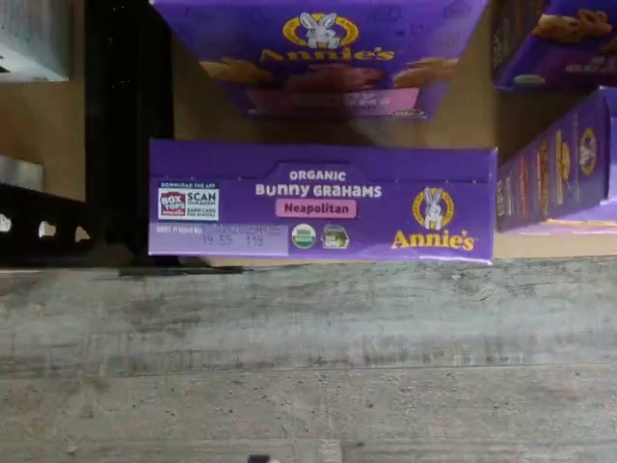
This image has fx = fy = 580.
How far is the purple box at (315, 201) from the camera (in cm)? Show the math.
Actual span ≈ 13.5 cm
Edge pixels: (150, 197), (494, 206)
Apparent span = √((494 - 150)² + (206 - 197)²) = 344 px
Distance = focal length × actual span / apparent span = 580 × 13.5 / 344 = 22.8 cm
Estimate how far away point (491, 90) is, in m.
0.42
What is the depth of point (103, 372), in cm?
51.4
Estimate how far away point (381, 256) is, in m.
0.23
